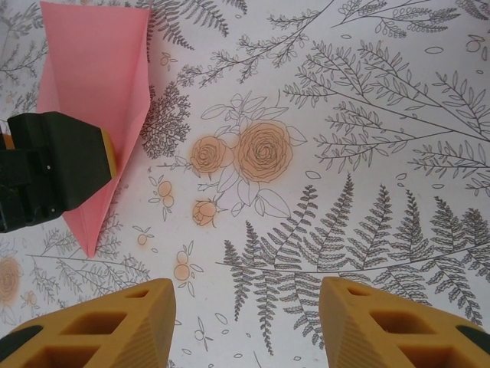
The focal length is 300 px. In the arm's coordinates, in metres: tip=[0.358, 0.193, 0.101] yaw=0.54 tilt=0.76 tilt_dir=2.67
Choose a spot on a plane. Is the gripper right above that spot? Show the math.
Plane: at (96, 91)
Spot straight below the gripper: (316, 266)
Error right in the image ≈ -0.165 m
Error up in the image ≈ 0.131 m
Image right, in the arm's axes = (cos(yaw), sin(yaw)) = (cos(0.54), sin(0.54)) = (0.858, 0.514)
Image up, in the arm's axes = (-sin(yaw), cos(yaw)) = (-0.514, 0.858)
Move = error right × image right + error up × image up = -0.165 × (0.858, 0.514) + 0.131 × (-0.514, 0.858) = (-0.209, 0.028) m
New position = tip + move = (0.358, 0.193) + (-0.209, 0.028) = (0.149, 0.221) m
Length of the move = √((-0.209)² + 0.028²) = 0.211 m
Lined up (within 0.02 m)? 0.211 ≥ 0.02, so no
